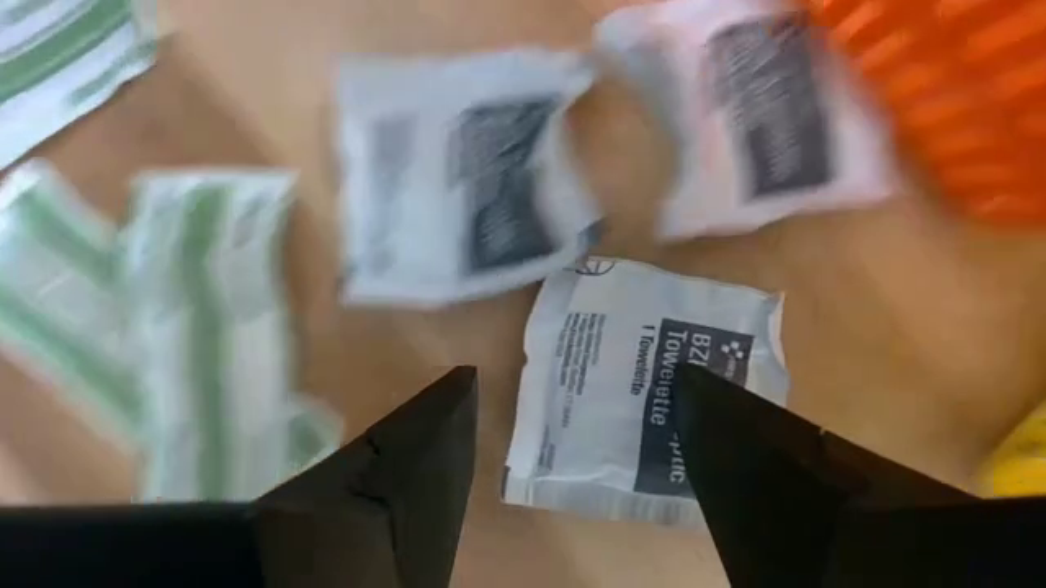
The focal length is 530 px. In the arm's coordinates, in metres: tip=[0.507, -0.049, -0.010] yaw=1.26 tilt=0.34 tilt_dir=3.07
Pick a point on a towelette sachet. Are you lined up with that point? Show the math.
Towelette sachet: at (646, 392)
Going straight down, the gripper lands at: (583, 383)
Error right in the image ≈ 0.013 m
Error up in the image ≈ 0.000 m
Image right, in the arm's axes = (cos(yaw), sin(yaw)) = (cos(1.26), sin(1.26)) = (0.306, 0.952)
Image up, in the arm's axes = (-sin(yaw), cos(yaw)) = (-0.952, 0.306)
Move = error right × image right + error up × image up = 0.013 × (0.306, 0.952) + 0.000 × (-0.952, 0.306) = (0.004, 0.012) m
New position = tip + move = (0.507, -0.049) + (0.004, 0.012) = (0.511, -0.037) m
Length of the move = √(0.004² + 0.012²) = 0.013 m
Lined up (within 0.02 m)? 0.013 < 0.02, so yes
